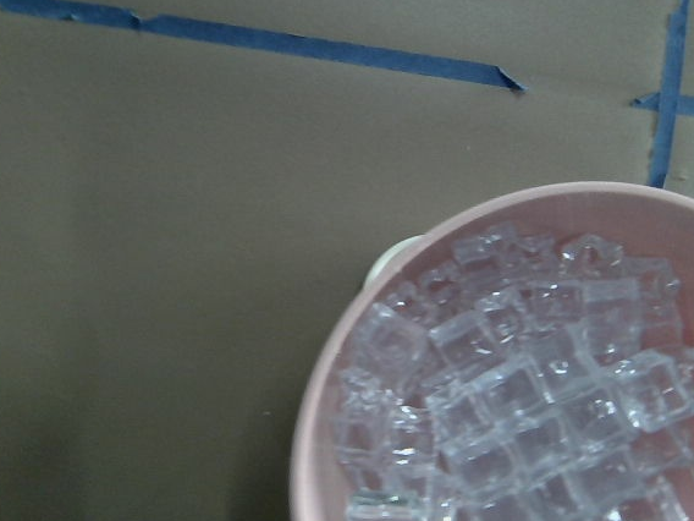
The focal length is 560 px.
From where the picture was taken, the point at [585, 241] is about 22.7 cm away.
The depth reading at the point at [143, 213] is 27.5 cm.
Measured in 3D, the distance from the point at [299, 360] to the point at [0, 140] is 18.1 cm.
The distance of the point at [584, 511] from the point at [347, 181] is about 18.0 cm.
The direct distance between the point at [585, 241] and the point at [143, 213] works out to 20.1 cm.
